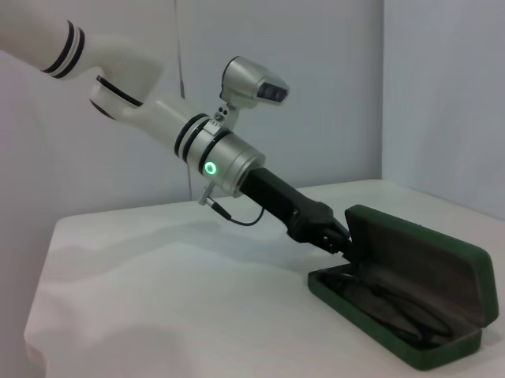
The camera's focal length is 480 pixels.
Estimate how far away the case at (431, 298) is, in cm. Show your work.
True span ≈ 14.1 cm
Opposite edges: (352, 252), (480, 327)
Apparent span = √((480 − 352)² + (327 − 252)²) = 148 px
Depth = focal length × true span ÷ apparent span = 480 × 14.1 ÷ 148 = 45.7 cm
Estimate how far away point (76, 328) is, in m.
0.414
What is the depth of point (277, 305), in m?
0.451
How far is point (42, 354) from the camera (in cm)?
37.9
